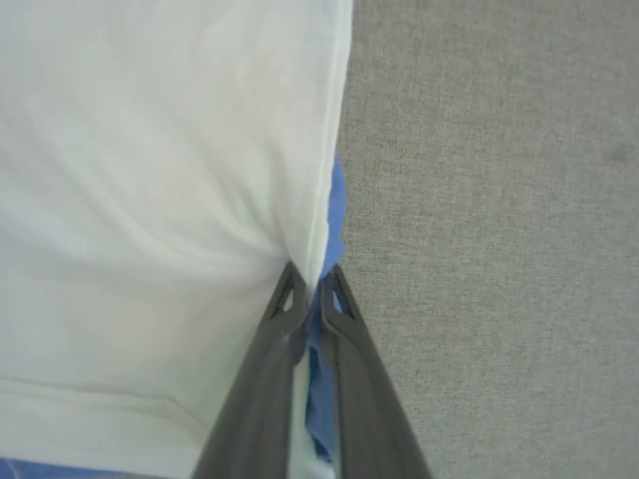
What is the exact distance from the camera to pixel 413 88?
13.0cm

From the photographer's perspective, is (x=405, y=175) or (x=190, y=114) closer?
(x=190, y=114)

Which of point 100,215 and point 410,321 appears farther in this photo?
point 410,321

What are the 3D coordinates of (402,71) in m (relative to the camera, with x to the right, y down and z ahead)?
(0.032, -0.065, 0.129)

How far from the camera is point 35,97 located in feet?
0.319

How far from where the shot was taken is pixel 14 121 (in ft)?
0.316

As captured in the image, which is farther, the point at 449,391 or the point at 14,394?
the point at 449,391

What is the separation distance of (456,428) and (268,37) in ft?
0.595

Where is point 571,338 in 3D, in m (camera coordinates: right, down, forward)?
(0.120, 0.047, 0.161)

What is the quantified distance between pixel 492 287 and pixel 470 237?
26 millimetres

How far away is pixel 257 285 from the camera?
0.117 m

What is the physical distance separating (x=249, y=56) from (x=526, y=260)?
0.460 ft

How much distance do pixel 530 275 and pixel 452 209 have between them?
50mm

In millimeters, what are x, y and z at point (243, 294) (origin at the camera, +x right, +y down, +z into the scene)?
(-27, 20, 117)

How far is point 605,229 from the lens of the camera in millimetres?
158

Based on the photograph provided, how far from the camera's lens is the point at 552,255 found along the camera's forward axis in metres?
0.151

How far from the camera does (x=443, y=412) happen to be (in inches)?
5.97

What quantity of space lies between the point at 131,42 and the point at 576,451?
0.891 ft

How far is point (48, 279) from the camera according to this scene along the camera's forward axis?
0.108 m

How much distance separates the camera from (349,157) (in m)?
0.127

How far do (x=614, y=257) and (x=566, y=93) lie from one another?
0.267ft
